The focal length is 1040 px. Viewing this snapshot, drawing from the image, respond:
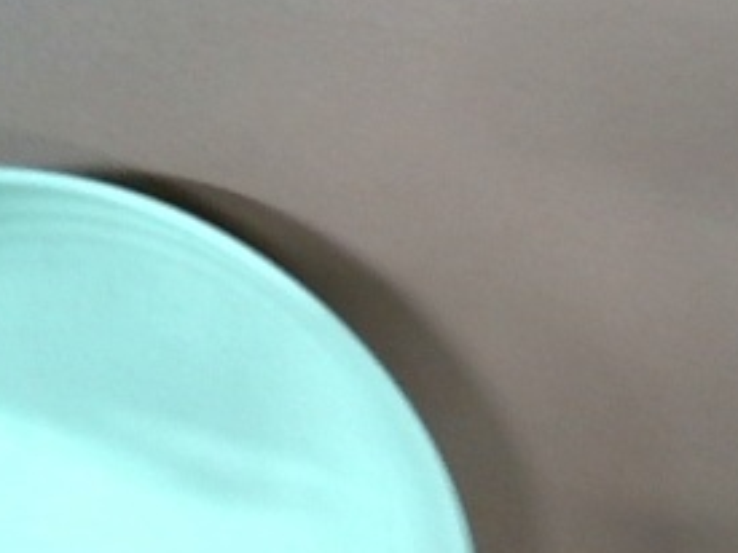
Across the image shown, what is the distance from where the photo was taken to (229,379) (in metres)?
0.249

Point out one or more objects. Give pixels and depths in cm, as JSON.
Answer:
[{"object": "mint green plate", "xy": [60, 503], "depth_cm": 27.0}]

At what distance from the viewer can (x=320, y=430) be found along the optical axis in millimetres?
247

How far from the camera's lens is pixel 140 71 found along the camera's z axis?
236mm

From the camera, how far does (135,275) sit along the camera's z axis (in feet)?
0.805

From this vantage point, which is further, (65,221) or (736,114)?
(65,221)

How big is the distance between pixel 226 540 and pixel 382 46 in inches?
5.03

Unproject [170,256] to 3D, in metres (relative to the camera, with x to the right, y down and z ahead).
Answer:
(-0.044, -0.004, 0.241)

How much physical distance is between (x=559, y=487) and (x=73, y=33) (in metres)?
0.151

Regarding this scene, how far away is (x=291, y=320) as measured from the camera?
23.8 centimetres

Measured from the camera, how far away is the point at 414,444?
0.219m

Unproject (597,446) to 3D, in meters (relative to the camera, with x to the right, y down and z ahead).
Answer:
(0.054, 0.040, 0.240)

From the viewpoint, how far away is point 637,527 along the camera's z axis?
0.244 metres

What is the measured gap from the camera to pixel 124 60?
236mm

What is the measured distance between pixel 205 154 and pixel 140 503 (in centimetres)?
9.1

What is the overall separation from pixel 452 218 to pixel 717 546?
0.335 ft

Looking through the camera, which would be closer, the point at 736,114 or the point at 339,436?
the point at 736,114

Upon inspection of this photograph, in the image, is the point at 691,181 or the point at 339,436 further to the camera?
the point at 339,436
